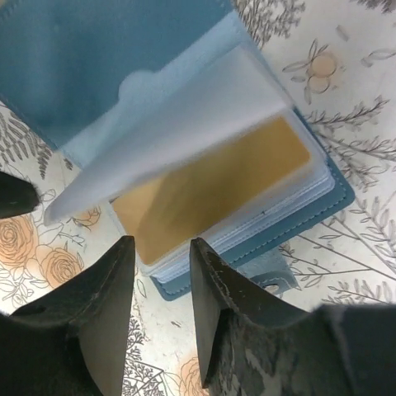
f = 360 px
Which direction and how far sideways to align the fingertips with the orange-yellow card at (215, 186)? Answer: 22mm to the right
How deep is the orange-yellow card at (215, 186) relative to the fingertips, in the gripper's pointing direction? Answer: 16mm
